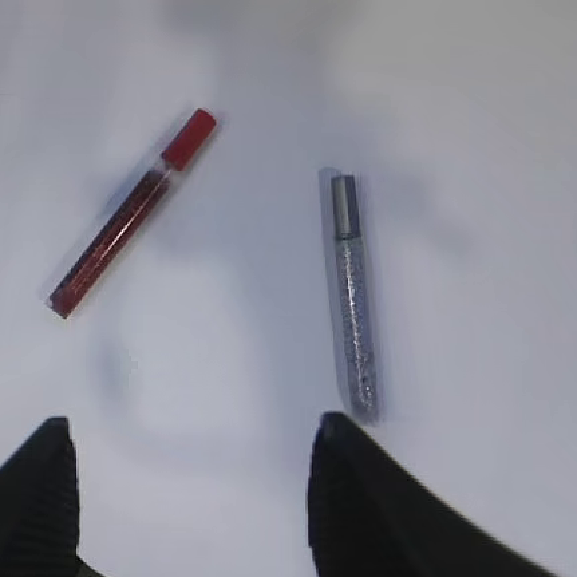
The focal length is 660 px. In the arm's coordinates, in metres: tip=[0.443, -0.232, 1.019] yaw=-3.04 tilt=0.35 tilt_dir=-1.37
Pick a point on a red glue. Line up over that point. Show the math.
Red glue: at (129, 213)
Where the gripper would land: (195, 308)
Offset right in the image ≈ -0.035 m
Offset up in the image ≈ 0.051 m
Image right, in the arm's axes = (cos(yaw), sin(yaw)) = (cos(-3.04), sin(-3.04)) = (-0.995, -0.101)
Image up, in the arm's axes = (-sin(yaw), cos(yaw)) = (0.101, -0.995)
Move = offset right × image right + offset up × image up = -0.035 × (-0.995, -0.101) + 0.051 × (0.101, -0.995) = (0.040, -0.047) m
Goal = tip + move = (0.443, -0.232) + (0.040, -0.047) = (0.483, -0.279) m
Length of the move = √(0.040² + (-0.047)²) = 0.062 m
Lined up to begin with (within 0.02 m)? 0.062 ≥ 0.02, so no
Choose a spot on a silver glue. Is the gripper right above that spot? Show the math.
Silver glue: at (351, 296)
Where the gripper would land: (195, 308)
Offset right in the image ≈ 0.080 m
Offset up in the image ≈ 0.008 m
Image right, in the arm's axes = (cos(yaw), sin(yaw)) = (cos(-3.04), sin(-3.04)) = (-0.995, -0.101)
Image up, in the arm's axes = (-sin(yaw), cos(yaw)) = (0.101, -0.995)
Move = offset right × image right + offset up × image up = 0.080 × (-0.995, -0.101) + 0.008 × (0.101, -0.995) = (-0.079, -0.016) m
Goal = tip + move = (0.443, -0.232) + (-0.079, -0.016) = (0.364, -0.248) m
Length of the move = √((-0.079)² + (-0.016)²) = 0.081 m
Lined up (within 0.02 m)? 0.081 ≥ 0.02, so no
